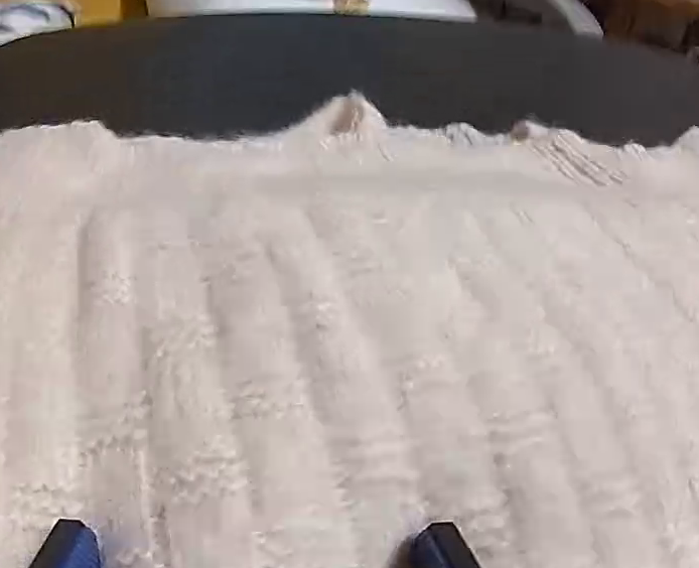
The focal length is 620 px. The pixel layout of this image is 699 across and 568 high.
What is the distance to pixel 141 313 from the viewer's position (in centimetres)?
17.8

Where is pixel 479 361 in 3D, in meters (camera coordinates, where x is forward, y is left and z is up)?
(0.187, -0.040, -0.023)

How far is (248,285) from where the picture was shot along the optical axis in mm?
194

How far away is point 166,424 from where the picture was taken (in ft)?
0.492

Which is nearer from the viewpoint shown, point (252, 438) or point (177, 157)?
point (252, 438)

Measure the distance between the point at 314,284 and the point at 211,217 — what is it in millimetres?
50

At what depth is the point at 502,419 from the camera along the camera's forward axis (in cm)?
17.2

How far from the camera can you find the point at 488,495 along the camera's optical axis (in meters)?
0.151

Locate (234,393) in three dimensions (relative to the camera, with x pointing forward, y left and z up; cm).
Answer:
(16.0, 3.0, -2.9)

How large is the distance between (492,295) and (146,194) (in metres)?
0.130

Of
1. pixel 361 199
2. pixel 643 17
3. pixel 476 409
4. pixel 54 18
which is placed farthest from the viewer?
pixel 643 17

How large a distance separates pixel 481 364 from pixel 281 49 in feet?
1.037

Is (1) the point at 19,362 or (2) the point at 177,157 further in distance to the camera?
(2) the point at 177,157

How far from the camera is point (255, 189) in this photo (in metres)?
0.237

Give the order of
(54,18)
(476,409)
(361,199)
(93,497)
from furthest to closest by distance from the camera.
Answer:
(54,18)
(361,199)
(476,409)
(93,497)

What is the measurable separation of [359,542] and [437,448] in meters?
0.036

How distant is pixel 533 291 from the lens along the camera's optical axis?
0.219m

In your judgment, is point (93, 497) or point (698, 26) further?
point (698, 26)

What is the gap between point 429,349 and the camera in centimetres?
18.6

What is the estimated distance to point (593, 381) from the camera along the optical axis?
0.190m

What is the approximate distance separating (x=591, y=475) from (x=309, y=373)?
8.7 cm

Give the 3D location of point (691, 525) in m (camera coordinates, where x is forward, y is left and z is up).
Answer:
(0.156, -0.105, -0.067)

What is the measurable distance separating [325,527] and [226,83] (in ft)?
1.015
